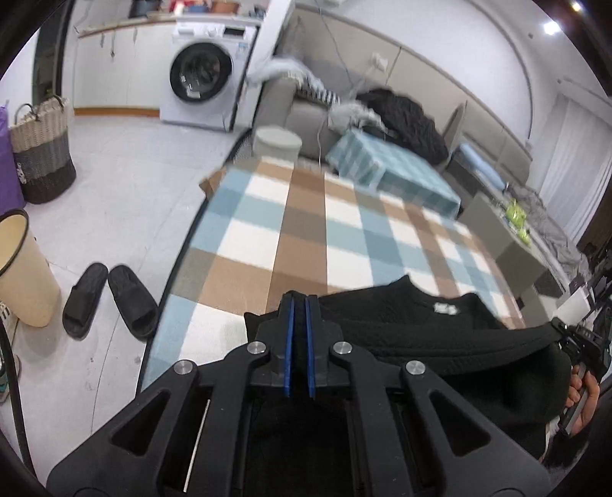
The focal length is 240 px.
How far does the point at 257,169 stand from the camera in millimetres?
449

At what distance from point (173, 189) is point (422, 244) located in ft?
3.854

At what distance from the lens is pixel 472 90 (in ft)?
6.111

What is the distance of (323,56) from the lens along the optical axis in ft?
5.807

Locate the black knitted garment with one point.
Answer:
(421, 337)

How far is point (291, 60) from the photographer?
4.332 feet

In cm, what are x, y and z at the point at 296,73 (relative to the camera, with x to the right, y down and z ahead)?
(-1.6, -118.2, 135.2)

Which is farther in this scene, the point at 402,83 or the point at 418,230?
the point at 402,83

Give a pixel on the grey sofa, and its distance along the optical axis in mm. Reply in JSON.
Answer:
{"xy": [302, 115], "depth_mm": 1505}

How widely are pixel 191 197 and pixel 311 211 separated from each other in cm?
93.3

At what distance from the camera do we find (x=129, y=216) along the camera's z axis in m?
0.898

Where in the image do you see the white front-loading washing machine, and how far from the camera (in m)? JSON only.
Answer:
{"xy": [203, 77], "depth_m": 1.429}

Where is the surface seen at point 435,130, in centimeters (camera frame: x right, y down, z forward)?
(115.4, -93.8, 158.1)

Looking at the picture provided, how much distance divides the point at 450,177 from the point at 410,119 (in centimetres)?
120.3

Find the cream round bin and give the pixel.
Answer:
[23,283]

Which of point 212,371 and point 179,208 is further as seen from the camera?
point 179,208

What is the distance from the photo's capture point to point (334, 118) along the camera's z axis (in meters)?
1.482

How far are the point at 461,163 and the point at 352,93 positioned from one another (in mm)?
1515

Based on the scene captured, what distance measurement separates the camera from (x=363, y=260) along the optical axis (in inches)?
14.07

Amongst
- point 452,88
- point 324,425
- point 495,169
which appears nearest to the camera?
point 324,425

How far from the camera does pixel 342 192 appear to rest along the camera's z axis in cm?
49.2
